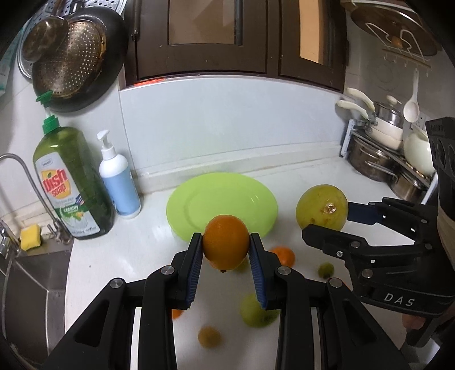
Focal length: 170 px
### Reading the scene left to right like a line of text, which comes first, the orange at (x=226, y=236) or the dish soap bottle at (x=114, y=168)?
1. the dish soap bottle 2. the orange
1

### Tap the yellow-green fruit at (x=323, y=206) on its right side, camera view. Does the yellow-green fruit at (x=323, y=206) end up closer or farther, relative to the dish soap bottle at (x=114, y=168)?
1. closer 2. farther
1

### To slide the yellow-green fruit at (x=323, y=206) toward the orange at (x=226, y=236), which way do I push it, left or right, from the camera's view?
1. left 2. right
1

### If a horizontal line swept up the image from its bottom edge, which would it touch first, the orange at (x=226, y=236) or the dish soap bottle at (x=114, y=168)?
1. the dish soap bottle 2. the orange
2

